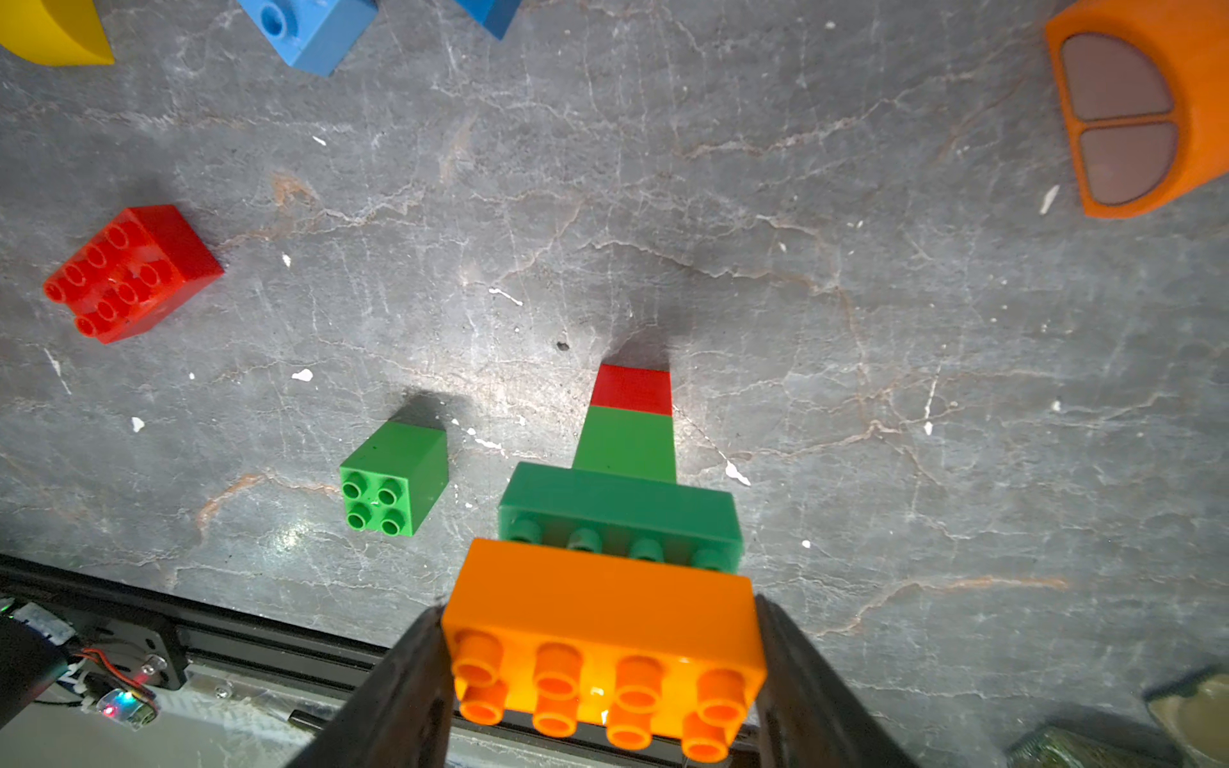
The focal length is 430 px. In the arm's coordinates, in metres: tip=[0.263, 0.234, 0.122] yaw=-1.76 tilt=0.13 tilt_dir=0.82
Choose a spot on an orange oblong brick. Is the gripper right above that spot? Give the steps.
Orange oblong brick: pixel (602, 617)
Where the gripper would land: (604, 628)
Error right in the image ≈ 0.000 m
Error up in the image ≈ 0.010 m
Image right, in the arm's axes = (cos(yaw), sin(yaw)) = (cos(-1.76), sin(-1.76)) = (-0.188, -0.982)
Image up, in the arm's axes = (-sin(yaw), cos(yaw)) = (0.982, -0.188)
Move = error right × image right + error up × image up = 0.000 × (-0.188, -0.982) + 0.010 × (0.982, -0.188) = (0.010, -0.002) m
Target = tip + move = (0.263, 0.234) + (0.010, -0.002) = (0.273, 0.232) m
Length of the move = √(0.010² + (-0.002)²) = 0.010 m
Lined up (within 0.02 m)? 0.010 < 0.02, so yes
